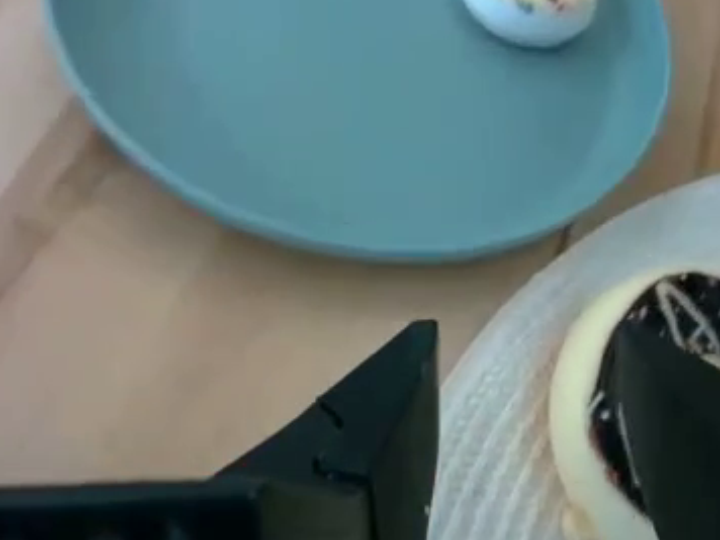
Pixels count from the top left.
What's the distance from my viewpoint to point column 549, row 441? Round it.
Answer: 7 inches
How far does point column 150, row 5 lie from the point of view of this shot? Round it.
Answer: 8 inches
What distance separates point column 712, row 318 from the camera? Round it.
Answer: 6 inches
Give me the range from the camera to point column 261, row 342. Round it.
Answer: 7 inches
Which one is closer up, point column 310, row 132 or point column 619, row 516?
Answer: point column 619, row 516
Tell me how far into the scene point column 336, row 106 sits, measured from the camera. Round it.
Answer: 8 inches
